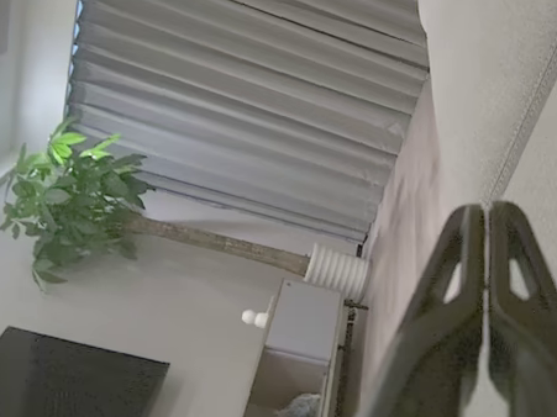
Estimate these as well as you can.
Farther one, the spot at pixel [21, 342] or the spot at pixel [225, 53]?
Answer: the spot at pixel [225, 53]
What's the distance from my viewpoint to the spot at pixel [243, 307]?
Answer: 3.68 m
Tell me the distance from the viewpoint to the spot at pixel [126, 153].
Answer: 3.72 m
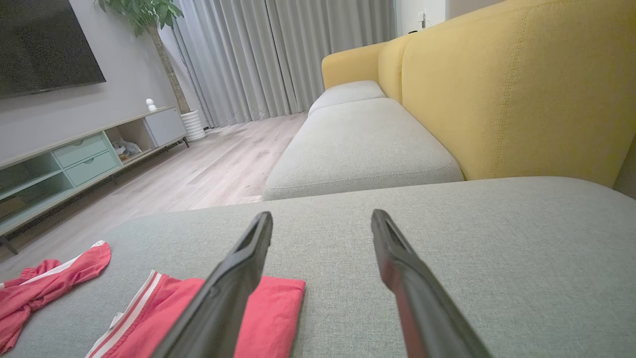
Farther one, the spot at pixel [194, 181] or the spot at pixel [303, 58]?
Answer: the spot at pixel [303, 58]
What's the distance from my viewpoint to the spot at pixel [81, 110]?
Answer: 2.13 m
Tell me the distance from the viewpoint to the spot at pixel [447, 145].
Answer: 0.76 m
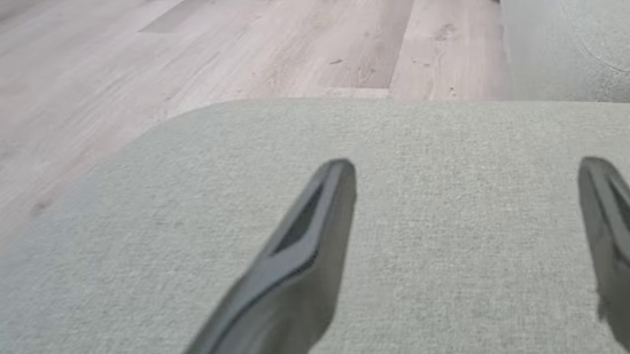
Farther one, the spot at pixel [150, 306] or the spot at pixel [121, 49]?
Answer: the spot at pixel [121, 49]
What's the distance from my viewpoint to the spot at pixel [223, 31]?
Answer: 1.64 m
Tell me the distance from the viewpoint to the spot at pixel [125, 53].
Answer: 1.56 m
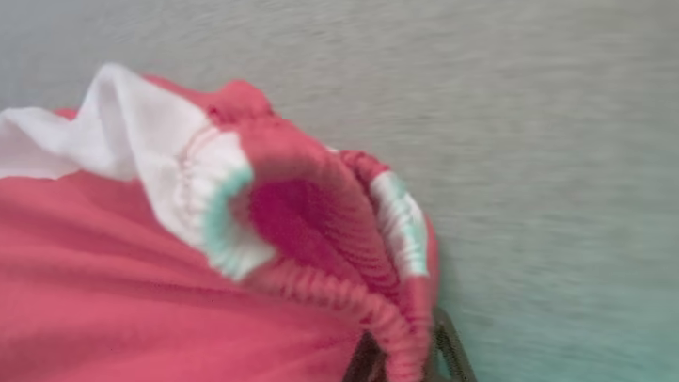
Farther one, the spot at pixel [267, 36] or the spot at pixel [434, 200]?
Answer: the spot at pixel [267, 36]
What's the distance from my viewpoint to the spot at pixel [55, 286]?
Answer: 0.15 m
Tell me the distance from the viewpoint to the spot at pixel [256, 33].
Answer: 0.20 m
